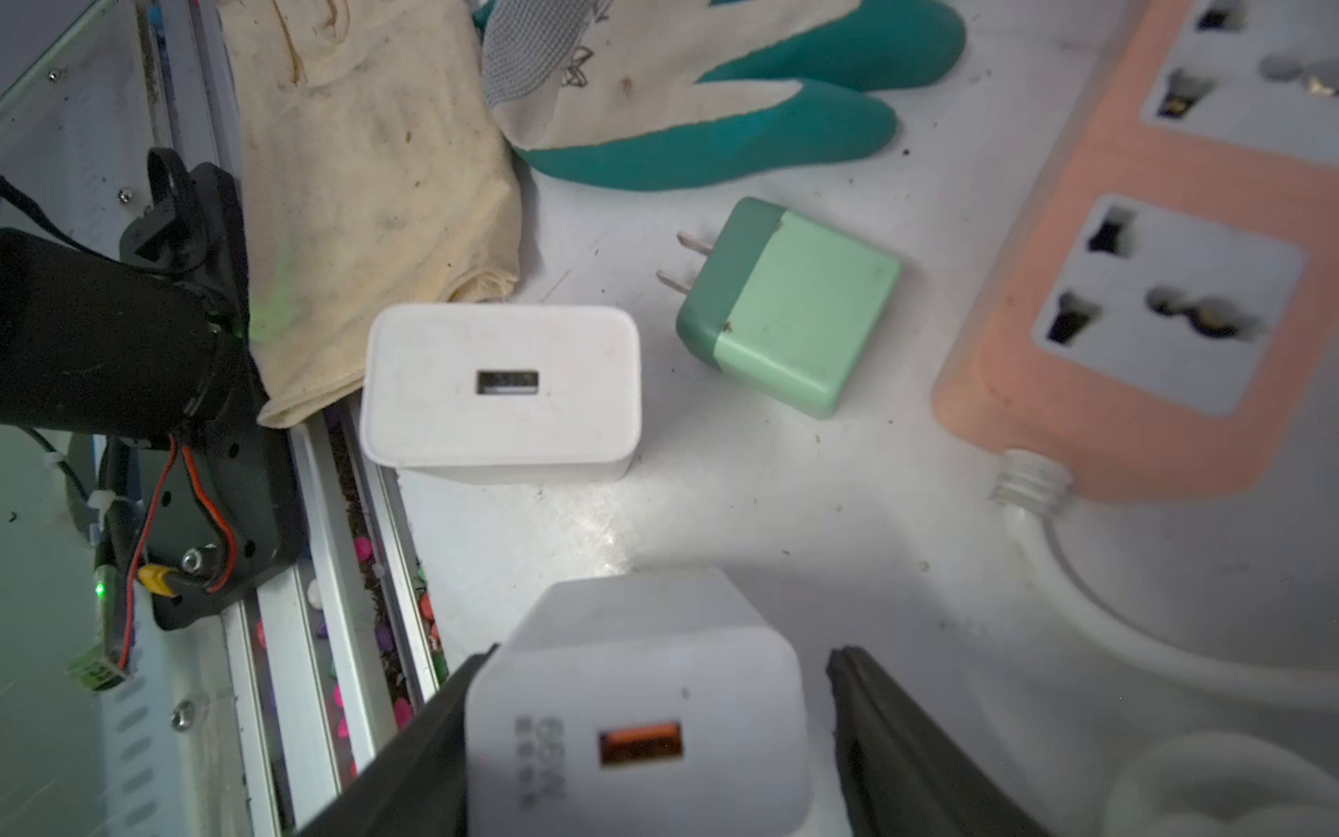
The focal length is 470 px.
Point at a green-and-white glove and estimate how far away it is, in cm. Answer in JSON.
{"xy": [696, 95], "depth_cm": 13.8}
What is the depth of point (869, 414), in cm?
13.1
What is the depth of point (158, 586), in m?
0.174
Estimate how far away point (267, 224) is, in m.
0.211
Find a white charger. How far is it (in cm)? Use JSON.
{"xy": [499, 391], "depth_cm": 9.4}
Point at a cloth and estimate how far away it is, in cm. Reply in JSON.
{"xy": [377, 182], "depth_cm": 19.6}
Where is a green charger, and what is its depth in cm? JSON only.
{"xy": [790, 307], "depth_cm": 11.6}
